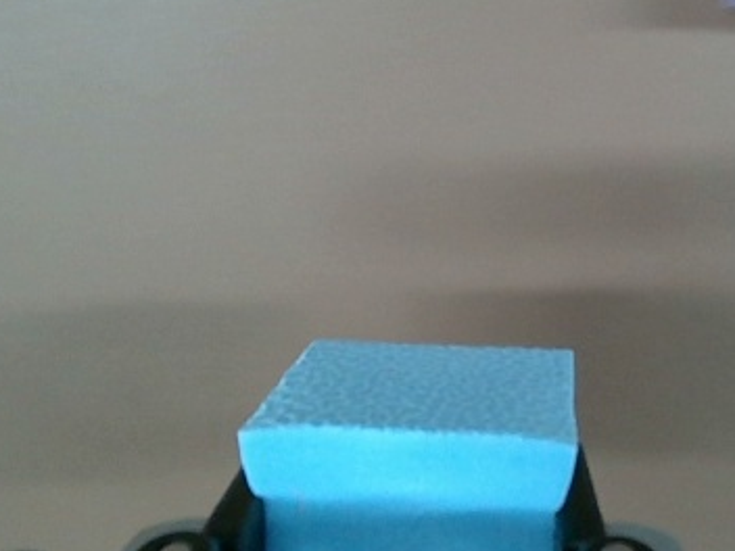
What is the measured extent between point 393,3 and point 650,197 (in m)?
0.12

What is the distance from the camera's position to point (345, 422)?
5.54 inches

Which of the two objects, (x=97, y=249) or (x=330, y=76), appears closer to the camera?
(x=330, y=76)

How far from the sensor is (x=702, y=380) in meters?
0.32

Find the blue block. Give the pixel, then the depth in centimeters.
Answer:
(412, 468), 13.7 centimeters

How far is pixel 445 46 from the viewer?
29.4 centimetres

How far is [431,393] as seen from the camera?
0.510 ft

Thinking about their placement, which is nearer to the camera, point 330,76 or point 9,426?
point 330,76

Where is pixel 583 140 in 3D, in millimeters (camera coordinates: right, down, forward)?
(82, -51, 298)

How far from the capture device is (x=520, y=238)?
1.014ft

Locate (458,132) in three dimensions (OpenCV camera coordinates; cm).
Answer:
(3.4, -5.4, 30.1)

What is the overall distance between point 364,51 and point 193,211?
0.293 feet

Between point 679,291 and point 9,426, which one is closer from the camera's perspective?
point 679,291

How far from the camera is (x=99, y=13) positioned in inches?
11.91

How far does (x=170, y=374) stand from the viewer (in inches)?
13.13

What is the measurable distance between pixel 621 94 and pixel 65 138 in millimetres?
209

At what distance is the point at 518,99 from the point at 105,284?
173mm

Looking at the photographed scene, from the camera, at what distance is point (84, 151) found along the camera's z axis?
31.5 centimetres
